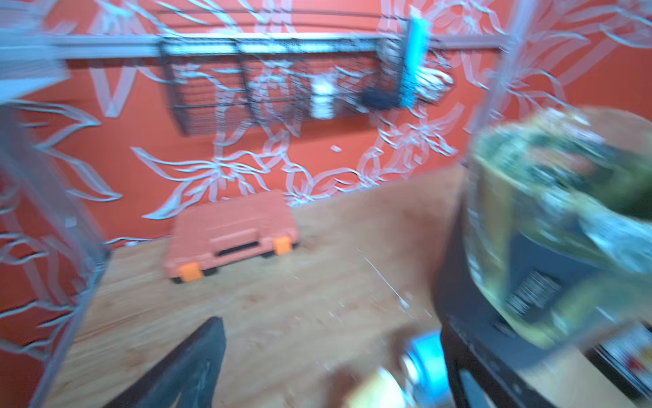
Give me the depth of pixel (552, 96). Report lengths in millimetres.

677 mm

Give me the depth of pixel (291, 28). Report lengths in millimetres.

448 mm

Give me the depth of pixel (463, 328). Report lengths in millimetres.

79 mm

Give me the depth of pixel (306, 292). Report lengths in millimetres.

438 mm

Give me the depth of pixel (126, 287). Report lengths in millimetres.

445 mm

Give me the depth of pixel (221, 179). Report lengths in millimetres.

567 mm

